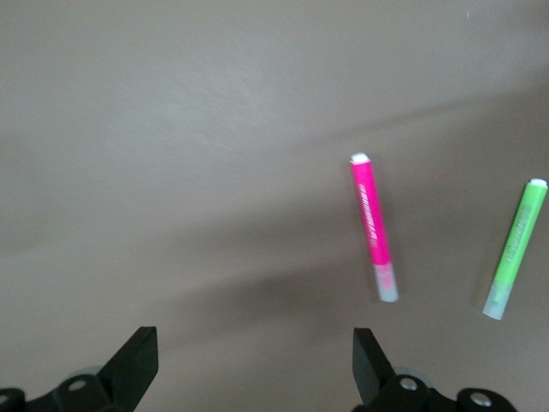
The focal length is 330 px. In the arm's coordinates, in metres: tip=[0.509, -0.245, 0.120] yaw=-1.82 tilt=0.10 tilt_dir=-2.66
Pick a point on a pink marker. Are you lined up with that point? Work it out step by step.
Pink marker: at (375, 227)
Where the gripper would land: (255, 258)
Error right in the image ≈ 0.102 m
Error up in the image ≈ 0.025 m
Image right, in the arm's axes = (cos(yaw), sin(yaw)) = (cos(-1.82), sin(-1.82)) = (-0.247, -0.969)
Image up, in the arm's axes = (-sin(yaw), cos(yaw)) = (0.969, -0.247)
Move = error right × image right + error up × image up = 0.102 × (-0.247, -0.969) + 0.025 × (0.969, -0.247) = (-0.001, -0.105) m
Target = tip + move = (0.509, -0.245) + (-0.001, -0.105) = (0.508, -0.350) m
Distance to move = √((-0.001)² + (-0.105)²) = 0.105 m
Lined up (within 0.02 m)? 0.105 ≥ 0.02, so no
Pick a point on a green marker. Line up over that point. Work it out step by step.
Green marker: at (515, 249)
Where the gripper would land: (255, 258)
Error right in the image ≈ 0.230 m
Error up in the image ≈ 0.003 m
Image right, in the arm's axes = (cos(yaw), sin(yaw)) = (cos(-1.82), sin(-1.82)) = (-0.247, -0.969)
Image up, in the arm's axes = (-sin(yaw), cos(yaw)) = (0.969, -0.247)
Move = error right × image right + error up × image up = 0.230 × (-0.247, -0.969) + 0.003 × (0.969, -0.247) = (-0.054, -0.224) m
Target = tip + move = (0.509, -0.245) + (-0.054, -0.224) = (0.455, -0.469) m
Distance to move = √((-0.054)² + (-0.224)²) = 0.230 m
Lined up before the move (within 0.02 m)? 0.230 ≥ 0.02, so no
